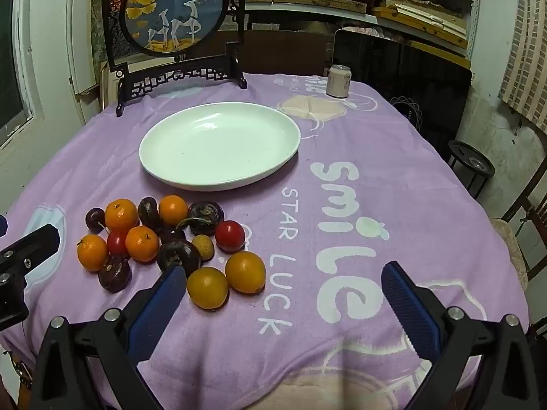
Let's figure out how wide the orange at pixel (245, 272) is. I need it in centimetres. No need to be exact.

About 4 cm

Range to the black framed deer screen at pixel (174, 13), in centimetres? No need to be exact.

About 43 cm

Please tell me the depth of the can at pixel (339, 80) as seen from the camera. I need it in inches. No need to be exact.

About 23 in

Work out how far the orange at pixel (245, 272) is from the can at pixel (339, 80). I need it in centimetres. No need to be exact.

About 58 cm

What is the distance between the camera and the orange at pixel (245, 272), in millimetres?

About 188 mm

